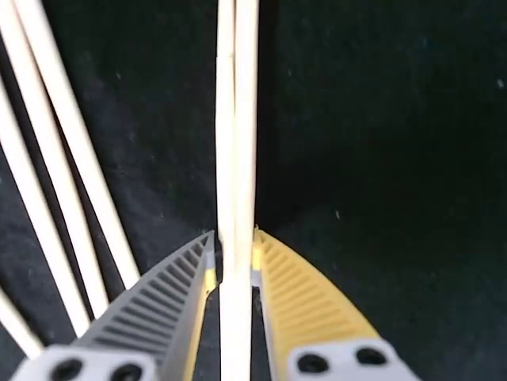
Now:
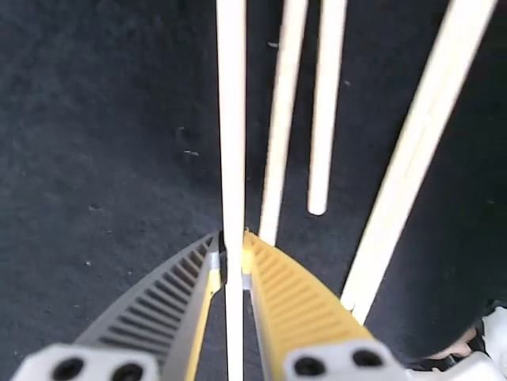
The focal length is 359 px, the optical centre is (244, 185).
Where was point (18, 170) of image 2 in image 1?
out of view
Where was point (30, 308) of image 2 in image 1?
out of view
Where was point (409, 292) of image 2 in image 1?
out of view
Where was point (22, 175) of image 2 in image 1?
out of view
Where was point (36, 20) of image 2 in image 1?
out of view
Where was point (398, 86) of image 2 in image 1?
hidden
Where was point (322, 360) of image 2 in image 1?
on the gripper
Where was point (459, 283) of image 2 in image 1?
out of view
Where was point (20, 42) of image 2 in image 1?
out of view
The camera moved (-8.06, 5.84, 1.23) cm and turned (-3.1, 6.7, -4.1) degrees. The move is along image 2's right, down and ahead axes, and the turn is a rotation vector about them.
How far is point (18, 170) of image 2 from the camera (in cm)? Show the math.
Match in image 1: out of view, so can't triangulate
Depth ≈ 12.6 cm
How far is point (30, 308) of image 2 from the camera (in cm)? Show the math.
Match in image 1: out of view, so can't triangulate
Depth ≈ 15.6 cm
